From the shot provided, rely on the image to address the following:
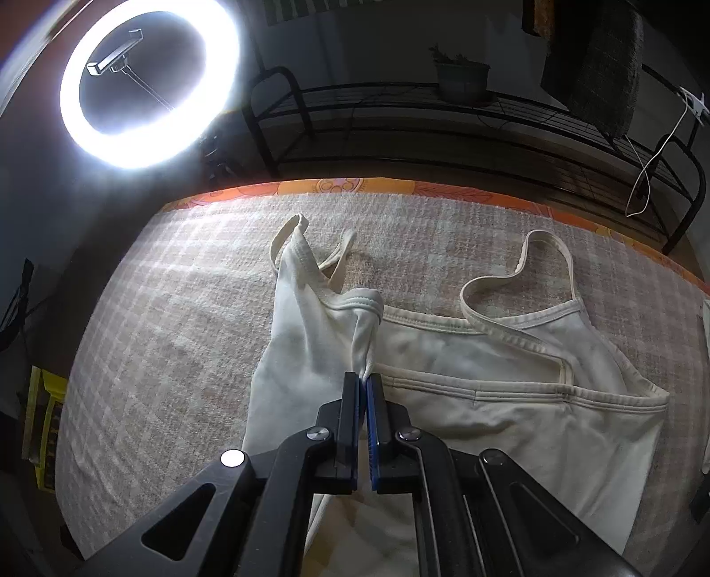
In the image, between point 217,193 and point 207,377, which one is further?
point 217,193

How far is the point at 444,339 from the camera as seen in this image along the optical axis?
147 millimetres

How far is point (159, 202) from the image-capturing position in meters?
0.36

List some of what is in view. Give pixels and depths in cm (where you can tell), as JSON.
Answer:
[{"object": "checked cloth", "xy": [155, 311], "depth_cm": 22.8}, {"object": "dim grey wall", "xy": [377, 45]}, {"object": "cream camisole", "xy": [510, 355], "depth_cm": 13.5}]

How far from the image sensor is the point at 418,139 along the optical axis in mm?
773

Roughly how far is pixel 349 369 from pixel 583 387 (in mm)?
139

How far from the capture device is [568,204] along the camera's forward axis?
1.864 ft

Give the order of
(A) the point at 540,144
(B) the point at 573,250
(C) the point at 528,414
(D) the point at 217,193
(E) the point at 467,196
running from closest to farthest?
(C) the point at 528,414 < (B) the point at 573,250 < (E) the point at 467,196 < (D) the point at 217,193 < (A) the point at 540,144

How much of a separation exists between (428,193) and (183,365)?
25.1 cm

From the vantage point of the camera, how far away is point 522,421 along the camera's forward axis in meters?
0.12

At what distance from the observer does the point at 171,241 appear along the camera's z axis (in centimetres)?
28.5

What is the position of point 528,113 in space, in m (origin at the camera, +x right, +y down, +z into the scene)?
(0.467, -0.525, 0.483)

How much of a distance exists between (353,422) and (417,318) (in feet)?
0.28

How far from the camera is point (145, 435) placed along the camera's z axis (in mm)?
161

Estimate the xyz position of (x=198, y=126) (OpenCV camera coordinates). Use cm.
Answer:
(-19.8, -23.0, 24.6)

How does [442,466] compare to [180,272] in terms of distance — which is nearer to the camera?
[442,466]

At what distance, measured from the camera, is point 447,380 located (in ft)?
0.43

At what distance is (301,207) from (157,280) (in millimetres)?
188
